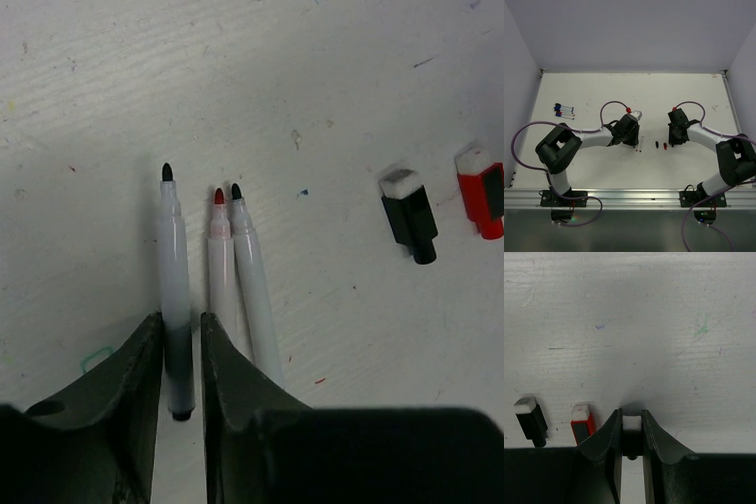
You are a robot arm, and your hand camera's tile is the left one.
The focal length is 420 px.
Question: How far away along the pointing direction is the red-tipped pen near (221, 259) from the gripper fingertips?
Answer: Roughly 0.017 meters

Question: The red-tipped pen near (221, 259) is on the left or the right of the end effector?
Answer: Right

